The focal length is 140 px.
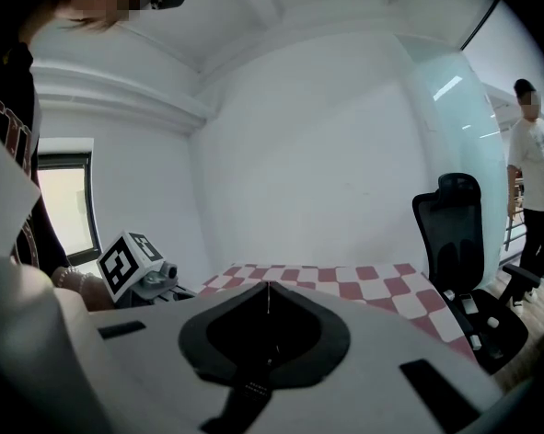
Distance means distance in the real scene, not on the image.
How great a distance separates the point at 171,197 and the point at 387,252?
198.7cm

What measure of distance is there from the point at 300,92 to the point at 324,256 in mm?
1294

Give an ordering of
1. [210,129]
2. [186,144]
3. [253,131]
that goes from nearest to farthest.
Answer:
[253,131]
[210,129]
[186,144]

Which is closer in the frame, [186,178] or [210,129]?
[210,129]

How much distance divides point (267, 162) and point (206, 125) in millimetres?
899

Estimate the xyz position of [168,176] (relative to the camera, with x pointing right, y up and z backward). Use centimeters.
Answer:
(-109.2, 42.7, -123.7)

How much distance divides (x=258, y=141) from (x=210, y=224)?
101.4 cm

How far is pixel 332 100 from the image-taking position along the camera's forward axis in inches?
30.52

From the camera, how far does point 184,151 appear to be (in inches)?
54.72

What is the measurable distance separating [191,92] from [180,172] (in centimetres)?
110.7

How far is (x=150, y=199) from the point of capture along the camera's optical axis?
1.067 meters

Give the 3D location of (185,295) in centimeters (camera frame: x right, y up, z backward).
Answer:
(-13.1, -12.2, -17.7)

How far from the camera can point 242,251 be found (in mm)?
1355

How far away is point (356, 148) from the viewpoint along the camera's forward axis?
79.6 centimetres

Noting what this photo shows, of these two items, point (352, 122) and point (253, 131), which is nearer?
point (352, 122)

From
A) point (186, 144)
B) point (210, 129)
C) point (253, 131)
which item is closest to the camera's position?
point (253, 131)

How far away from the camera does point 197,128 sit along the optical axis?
132.7 cm

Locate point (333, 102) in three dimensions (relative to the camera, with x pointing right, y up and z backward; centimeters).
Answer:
(44.8, 81.8, -77.7)

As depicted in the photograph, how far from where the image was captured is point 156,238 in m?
1.100

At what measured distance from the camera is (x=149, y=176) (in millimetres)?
1055

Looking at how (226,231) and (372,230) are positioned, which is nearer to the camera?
(372,230)

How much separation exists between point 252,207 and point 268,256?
18.51 inches

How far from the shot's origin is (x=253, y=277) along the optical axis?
1.732 feet
